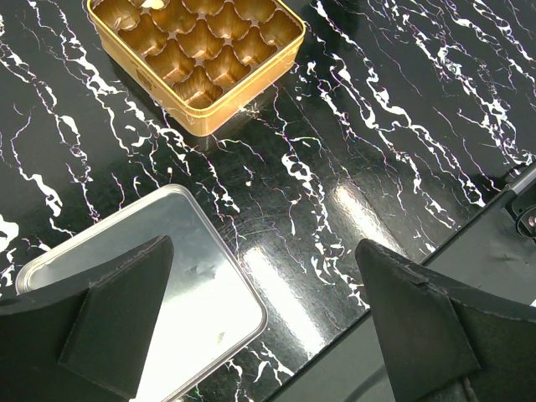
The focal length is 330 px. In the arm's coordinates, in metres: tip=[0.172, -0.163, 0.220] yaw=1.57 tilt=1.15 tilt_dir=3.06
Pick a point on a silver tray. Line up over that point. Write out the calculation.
Silver tray: pixel (213, 311)
Where the gripper would land: (231, 276)
Offset right in the picture ≈ -0.018 m
Offset up in the picture ≈ -0.036 m
Picture right, in the arm's axes = (cos(yaw), sin(yaw)) = (cos(1.57), sin(1.57)) = (0.001, 1.000)
Picture up, in the arm's axes = (-sin(yaw), cos(yaw)) = (-1.000, 0.001)
Move = offset right · picture right + offset up · picture up = -0.018 · (0.001, 1.000) + (-0.036) · (-1.000, 0.001) = (0.036, -0.018) m
New position = tip + move = (0.172, -0.163) + (0.036, -0.018) = (0.208, -0.181) m
Length of the move = √(0.036² + (-0.018)²) = 0.040 m
Lined up already (within 0.02 m)? 0.040 ≥ 0.02, so no
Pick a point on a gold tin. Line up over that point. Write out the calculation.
Gold tin: pixel (203, 56)
Where the gripper would land: (231, 276)
Offset right in the picture ≈ -0.046 m
Offset up in the picture ≈ 0.255 m
Picture right, in the arm's axes = (cos(yaw), sin(yaw)) = (cos(1.57), sin(1.57)) = (0.001, 1.000)
Picture up, in the arm's axes = (-sin(yaw), cos(yaw)) = (-1.000, 0.001)
Move = offset right · picture right + offset up · picture up = -0.046 · (0.001, 1.000) + 0.255 · (-1.000, 0.001) = (-0.255, -0.046) m
New position = tip + move = (0.172, -0.163) + (-0.255, -0.046) = (-0.083, -0.209) m
Length of the move = √((-0.255)² + (-0.046)²) = 0.259 m
Lined up already (within 0.02 m)? 0.259 ≥ 0.02, so no
